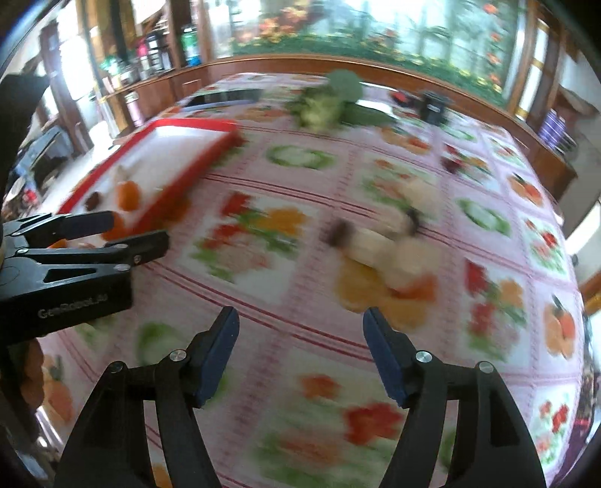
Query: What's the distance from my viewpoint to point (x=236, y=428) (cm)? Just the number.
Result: 11.1
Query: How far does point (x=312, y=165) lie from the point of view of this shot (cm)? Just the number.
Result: 24.8
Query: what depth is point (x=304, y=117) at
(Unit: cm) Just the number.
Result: 28.8
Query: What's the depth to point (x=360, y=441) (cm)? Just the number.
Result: 10.5
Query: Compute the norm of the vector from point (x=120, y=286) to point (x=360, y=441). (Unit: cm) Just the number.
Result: 15.8
